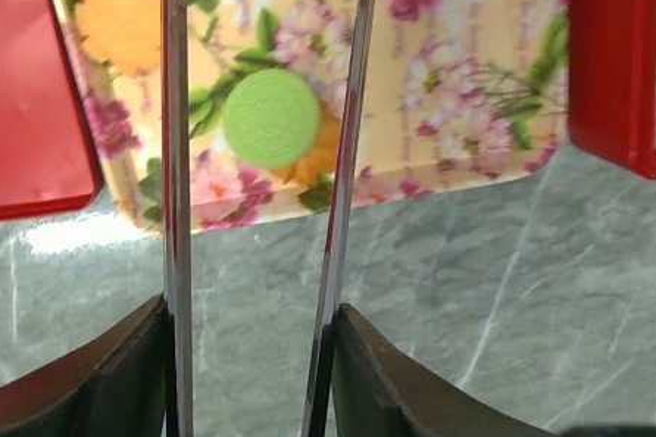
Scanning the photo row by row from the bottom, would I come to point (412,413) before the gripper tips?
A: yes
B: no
A
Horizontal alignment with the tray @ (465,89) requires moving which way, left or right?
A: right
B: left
A
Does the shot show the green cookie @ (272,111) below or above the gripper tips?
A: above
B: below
A
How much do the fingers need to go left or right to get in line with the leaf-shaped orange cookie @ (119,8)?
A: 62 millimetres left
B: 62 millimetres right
A
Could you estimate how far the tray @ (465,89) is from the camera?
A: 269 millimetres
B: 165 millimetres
A
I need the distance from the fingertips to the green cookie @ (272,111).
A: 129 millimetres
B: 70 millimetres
A
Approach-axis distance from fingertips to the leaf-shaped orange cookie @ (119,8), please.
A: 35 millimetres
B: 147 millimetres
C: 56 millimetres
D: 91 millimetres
B
